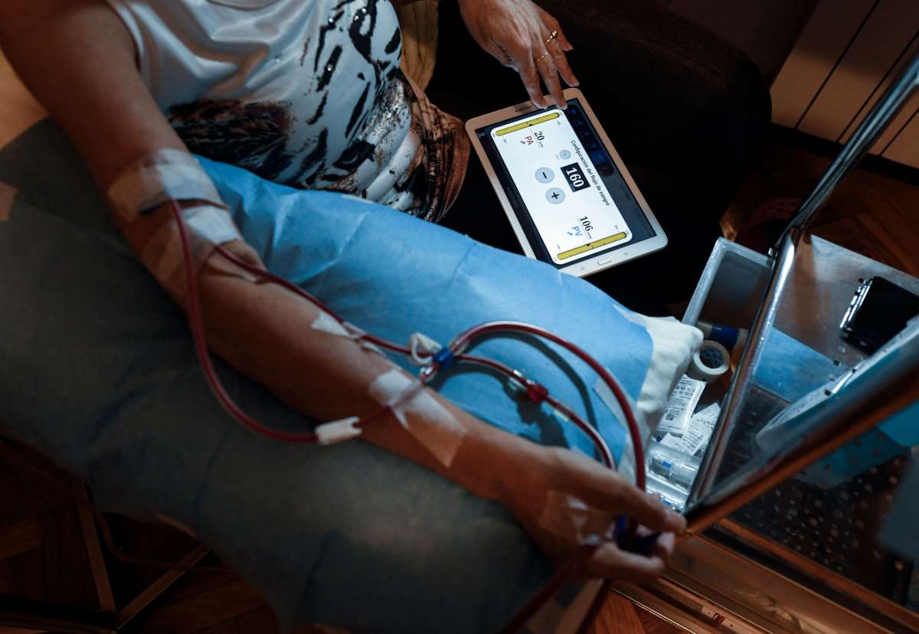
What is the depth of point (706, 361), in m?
0.892
